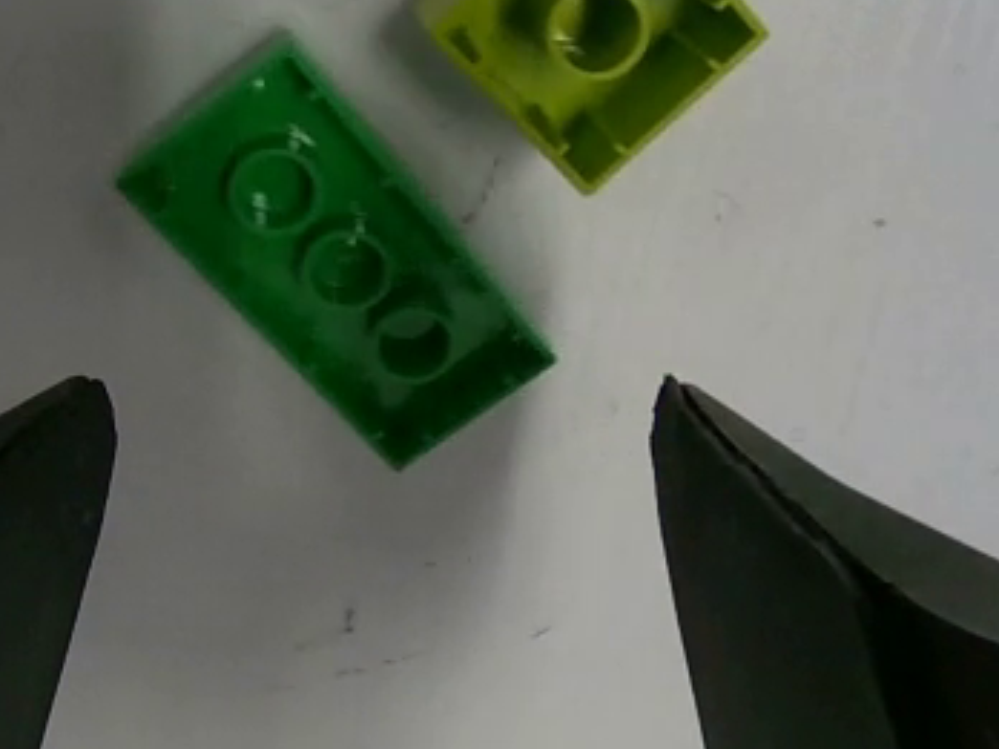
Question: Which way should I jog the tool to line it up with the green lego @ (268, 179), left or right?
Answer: Left.

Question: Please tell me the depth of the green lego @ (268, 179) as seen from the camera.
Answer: 15.7 cm.

